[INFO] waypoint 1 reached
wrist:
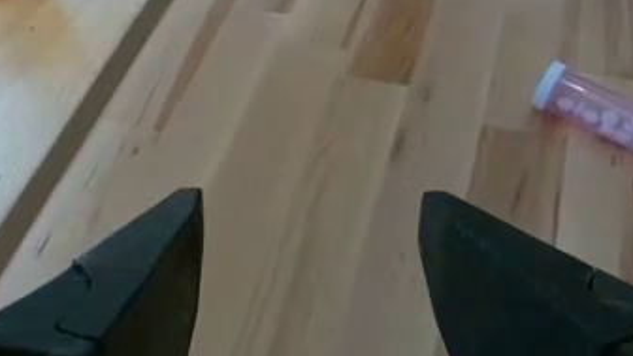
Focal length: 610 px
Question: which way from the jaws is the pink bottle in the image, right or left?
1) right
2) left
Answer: 1

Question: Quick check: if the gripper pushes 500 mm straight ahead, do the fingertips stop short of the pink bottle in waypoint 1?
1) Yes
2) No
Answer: 2

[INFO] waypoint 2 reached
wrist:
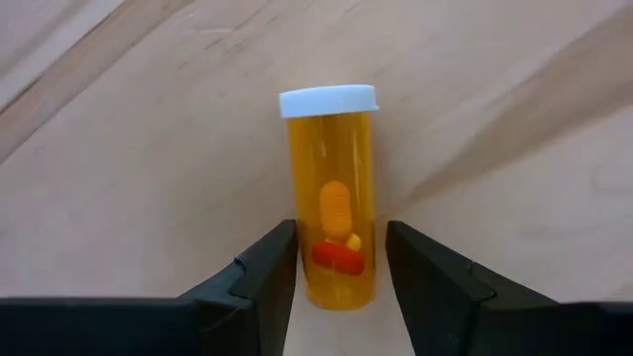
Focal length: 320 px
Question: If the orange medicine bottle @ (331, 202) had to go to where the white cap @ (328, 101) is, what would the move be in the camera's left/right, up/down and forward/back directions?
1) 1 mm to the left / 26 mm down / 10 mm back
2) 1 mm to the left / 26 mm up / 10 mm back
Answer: 2

